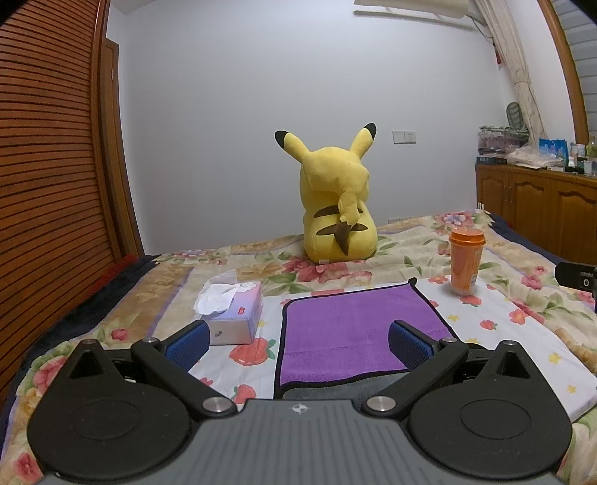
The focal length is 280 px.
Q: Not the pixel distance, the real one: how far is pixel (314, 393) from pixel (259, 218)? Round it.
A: roughly 1.6 m
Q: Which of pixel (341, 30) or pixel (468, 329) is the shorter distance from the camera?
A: pixel (468, 329)
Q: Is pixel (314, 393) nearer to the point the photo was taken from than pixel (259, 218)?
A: yes
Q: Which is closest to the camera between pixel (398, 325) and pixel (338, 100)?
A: pixel (398, 325)
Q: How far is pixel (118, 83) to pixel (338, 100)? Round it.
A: roughly 1.6 m
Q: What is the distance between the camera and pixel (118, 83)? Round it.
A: roughly 1.4 m
